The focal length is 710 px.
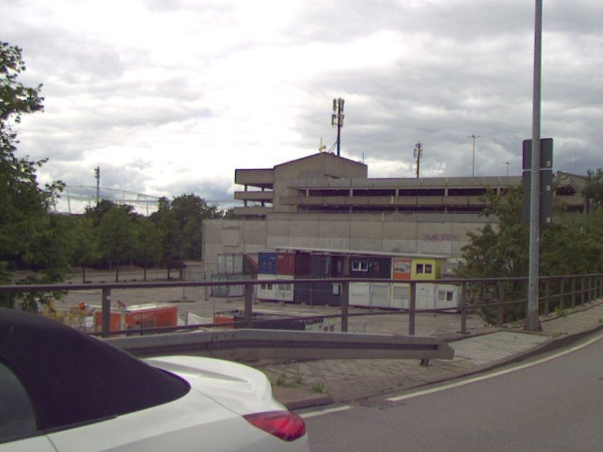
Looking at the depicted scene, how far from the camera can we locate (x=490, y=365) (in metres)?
10.5

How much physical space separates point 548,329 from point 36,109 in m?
13.2

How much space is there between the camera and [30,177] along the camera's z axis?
18439 mm

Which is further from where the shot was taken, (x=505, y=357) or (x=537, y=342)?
(x=537, y=342)

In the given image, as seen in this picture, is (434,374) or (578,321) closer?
(434,374)

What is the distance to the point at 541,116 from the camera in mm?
14810

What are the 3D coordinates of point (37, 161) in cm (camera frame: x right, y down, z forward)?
(-746, -174, 1971)

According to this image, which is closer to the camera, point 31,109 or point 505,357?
point 505,357

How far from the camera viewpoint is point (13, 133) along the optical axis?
17.1 metres

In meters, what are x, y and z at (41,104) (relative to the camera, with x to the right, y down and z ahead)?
(-6.63, -2.97, 17.85)

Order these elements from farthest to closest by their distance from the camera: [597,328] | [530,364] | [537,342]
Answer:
1. [597,328]
2. [537,342]
3. [530,364]

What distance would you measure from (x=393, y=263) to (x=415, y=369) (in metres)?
71.3

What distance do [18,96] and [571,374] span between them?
46.1 feet

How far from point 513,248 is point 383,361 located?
23689 millimetres

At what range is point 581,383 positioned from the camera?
9057 mm

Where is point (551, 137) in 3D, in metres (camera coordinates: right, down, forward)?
(5.03, -1.70, 14.90)

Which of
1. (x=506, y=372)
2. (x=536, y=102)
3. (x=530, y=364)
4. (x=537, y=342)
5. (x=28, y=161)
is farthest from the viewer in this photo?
(x=28, y=161)

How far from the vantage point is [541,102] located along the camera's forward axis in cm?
1482

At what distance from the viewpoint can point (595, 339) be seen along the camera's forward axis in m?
15.2

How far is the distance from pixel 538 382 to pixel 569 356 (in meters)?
3.21

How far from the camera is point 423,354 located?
31.9 feet

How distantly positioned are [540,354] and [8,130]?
13.0 m

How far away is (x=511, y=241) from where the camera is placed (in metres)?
32.1
